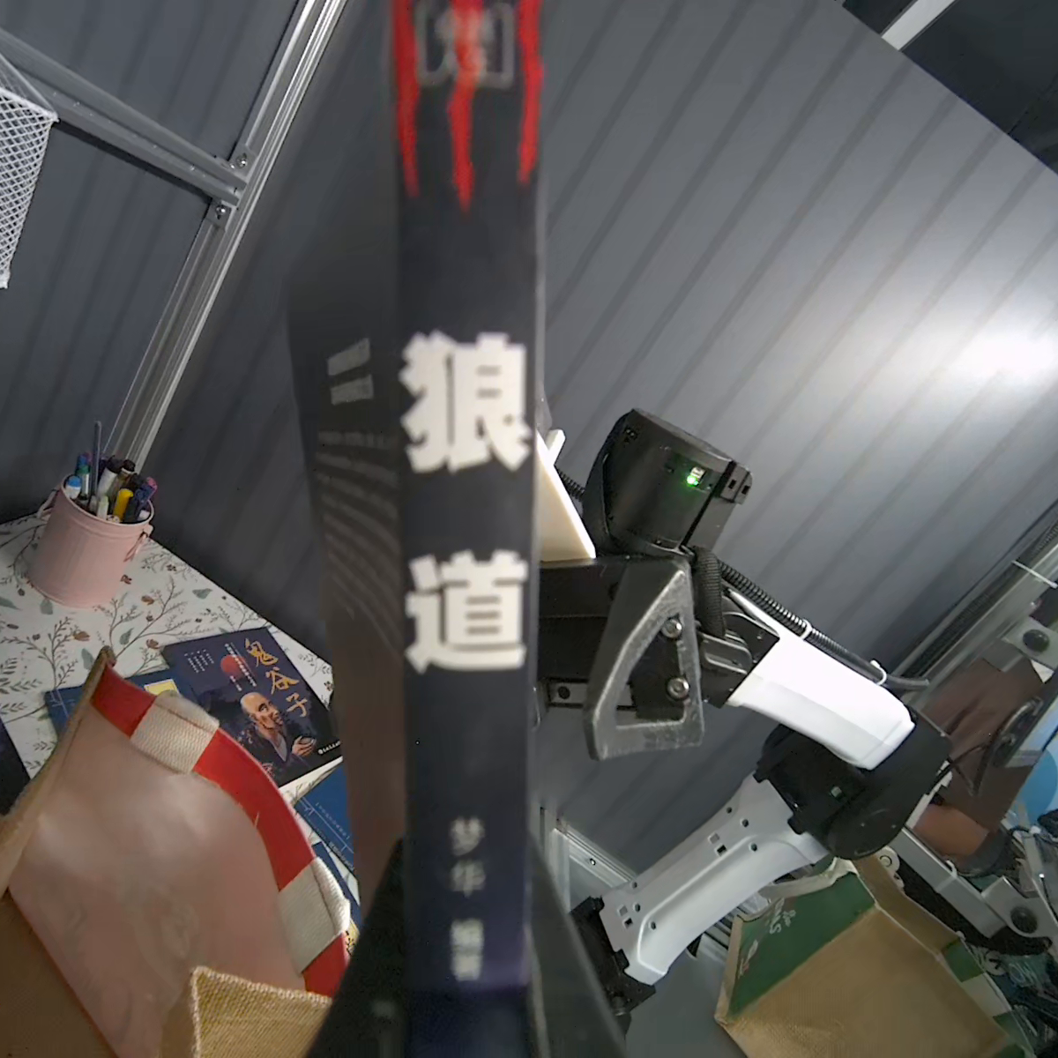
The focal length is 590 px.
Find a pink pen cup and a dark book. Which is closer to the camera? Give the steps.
Pink pen cup: pixel (85, 548), depth ≈ 64.5 cm
Dark book: pixel (233, 670), depth ≈ 72.2 cm
Depths: 64.5 < 72.2
Answer: pink pen cup
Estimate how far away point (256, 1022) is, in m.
0.259
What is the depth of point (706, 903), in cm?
49.1
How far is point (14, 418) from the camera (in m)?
0.641
